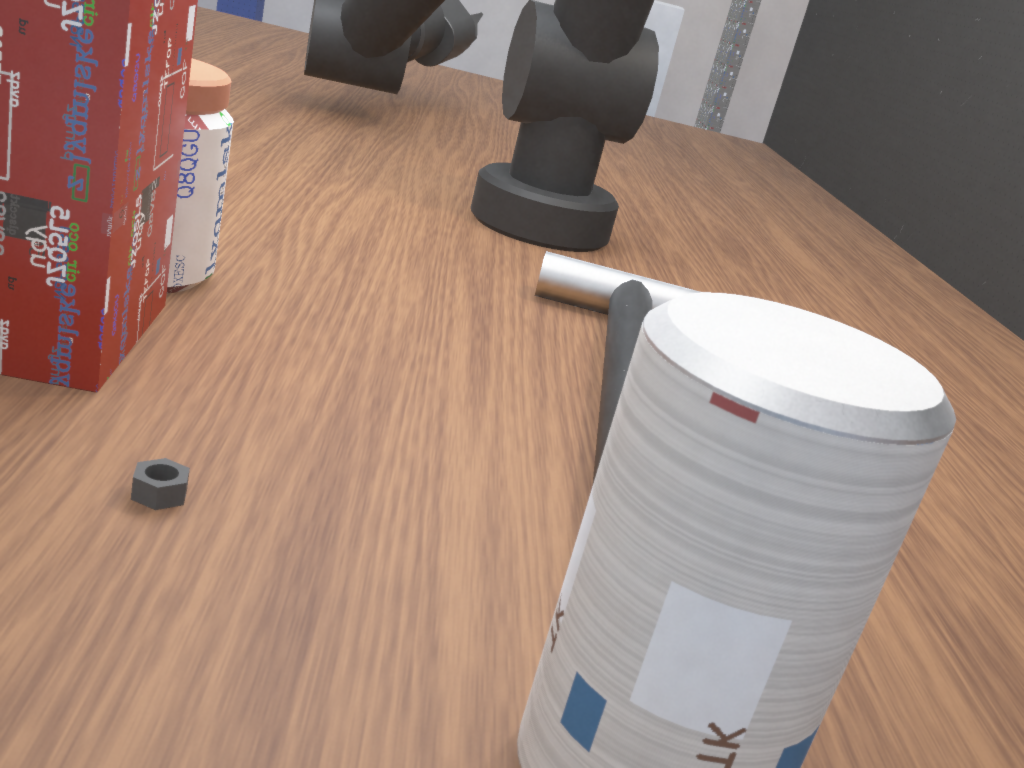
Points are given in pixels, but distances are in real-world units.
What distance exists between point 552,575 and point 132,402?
0.168 metres

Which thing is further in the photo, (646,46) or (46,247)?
(646,46)

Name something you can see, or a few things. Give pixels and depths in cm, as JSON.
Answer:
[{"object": "nut", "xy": [160, 483], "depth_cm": 31.6}]

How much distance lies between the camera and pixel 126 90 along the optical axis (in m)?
0.337

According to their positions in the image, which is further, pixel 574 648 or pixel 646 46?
pixel 646 46

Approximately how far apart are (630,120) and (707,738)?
0.547 meters

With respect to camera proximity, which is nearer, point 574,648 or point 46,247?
point 574,648

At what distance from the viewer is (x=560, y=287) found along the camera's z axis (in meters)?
0.590

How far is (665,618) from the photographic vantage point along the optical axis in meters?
0.206

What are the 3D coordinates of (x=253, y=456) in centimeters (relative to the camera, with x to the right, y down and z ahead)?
(-9.1, 2.6, 36.1)

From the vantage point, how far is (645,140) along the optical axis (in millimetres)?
1292

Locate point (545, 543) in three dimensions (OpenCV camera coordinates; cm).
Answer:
(1.2, 5.5, 35.4)

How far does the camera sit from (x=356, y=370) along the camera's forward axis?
0.448 meters

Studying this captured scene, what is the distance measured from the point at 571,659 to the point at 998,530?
0.995 ft

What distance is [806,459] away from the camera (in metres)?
0.186

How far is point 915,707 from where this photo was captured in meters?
0.317

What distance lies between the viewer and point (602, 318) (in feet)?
1.953

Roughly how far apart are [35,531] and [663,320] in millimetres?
197
